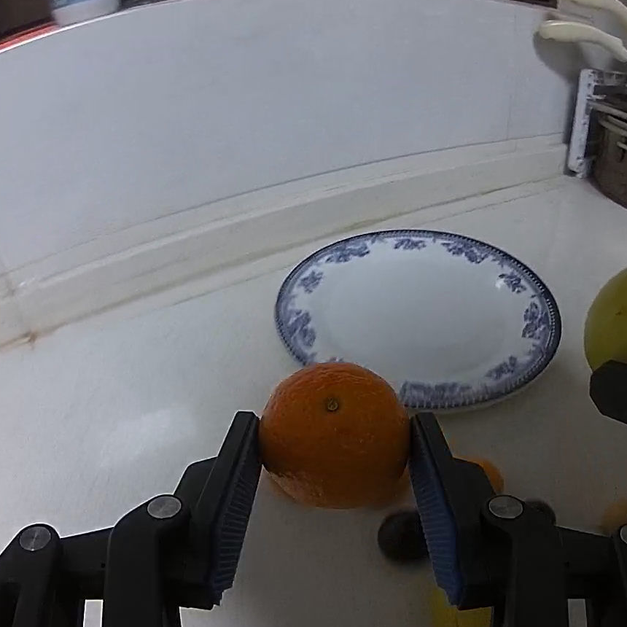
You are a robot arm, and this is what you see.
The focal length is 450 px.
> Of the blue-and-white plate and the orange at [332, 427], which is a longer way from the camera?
The blue-and-white plate
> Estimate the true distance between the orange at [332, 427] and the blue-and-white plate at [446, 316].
25.6 cm
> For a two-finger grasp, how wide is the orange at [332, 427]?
3.6 cm
